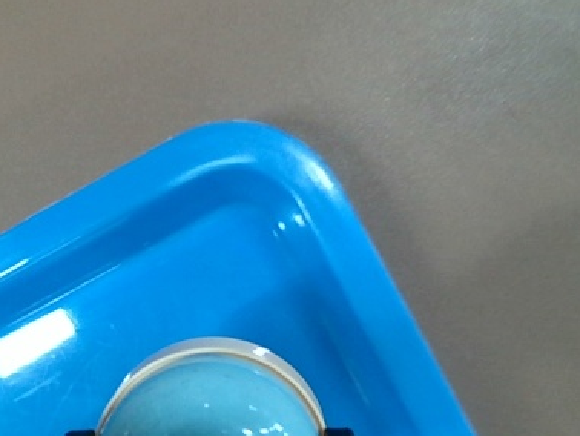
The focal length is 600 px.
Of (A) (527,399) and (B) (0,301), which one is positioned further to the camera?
(A) (527,399)

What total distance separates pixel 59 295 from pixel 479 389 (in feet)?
0.496

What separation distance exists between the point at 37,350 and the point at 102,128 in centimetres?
8.3

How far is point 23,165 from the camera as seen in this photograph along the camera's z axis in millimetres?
211

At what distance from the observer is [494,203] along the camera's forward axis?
0.694 ft

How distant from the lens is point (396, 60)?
21.3 centimetres

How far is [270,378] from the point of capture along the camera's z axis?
140 millimetres

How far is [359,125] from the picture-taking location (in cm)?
21.2

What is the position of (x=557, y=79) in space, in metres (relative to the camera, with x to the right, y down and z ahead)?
(0.092, -0.048, 0.212)

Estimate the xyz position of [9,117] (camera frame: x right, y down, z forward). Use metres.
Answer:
(-0.103, -0.037, 0.212)

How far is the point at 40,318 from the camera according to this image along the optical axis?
205 millimetres

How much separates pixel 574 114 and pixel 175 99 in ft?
0.456

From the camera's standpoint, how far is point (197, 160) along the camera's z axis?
17.7 cm

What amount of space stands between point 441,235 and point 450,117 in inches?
1.62

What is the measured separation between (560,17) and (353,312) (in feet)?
0.416

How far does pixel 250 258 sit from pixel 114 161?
6.1 centimetres

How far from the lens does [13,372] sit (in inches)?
8.06

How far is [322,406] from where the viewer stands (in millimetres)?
206

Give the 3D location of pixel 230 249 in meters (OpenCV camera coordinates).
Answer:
(-0.021, 0.011, 0.207)

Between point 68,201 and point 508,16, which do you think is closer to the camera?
point 68,201

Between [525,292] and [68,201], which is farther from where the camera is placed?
[525,292]
